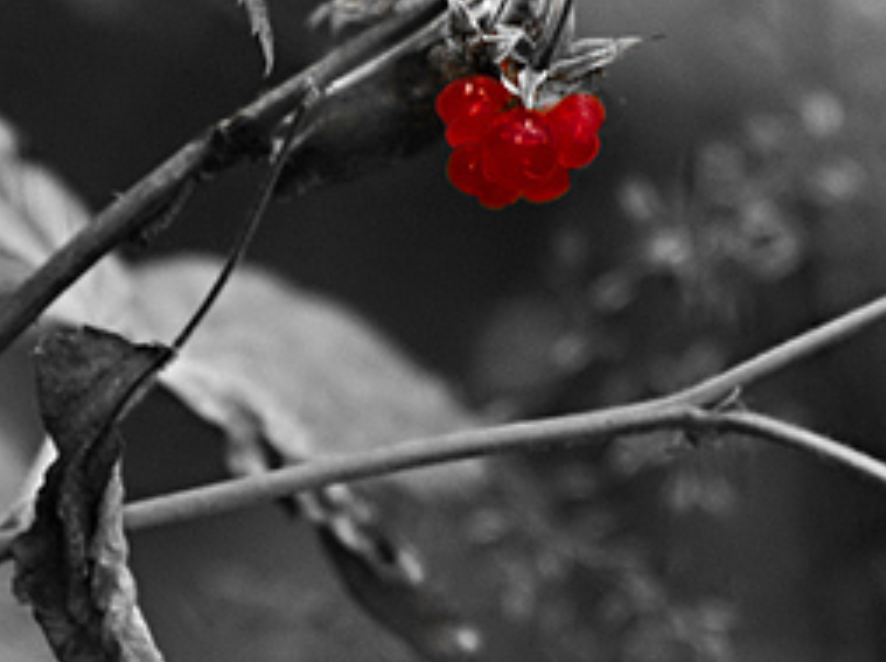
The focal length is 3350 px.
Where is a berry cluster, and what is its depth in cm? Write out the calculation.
Location: (516, 141)
Edges: (446, 134), (597, 148)
Size in pixels = sqrt((597 - 446)**2 + (148 - 134)**2) = 152 px
Real size ~ 1.3 cm
Depth = focal length * real size / size in pixels = 3350 * 1.3 / 152 = 28.7 cm
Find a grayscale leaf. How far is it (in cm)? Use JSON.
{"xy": [96, 541], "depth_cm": 28.3}
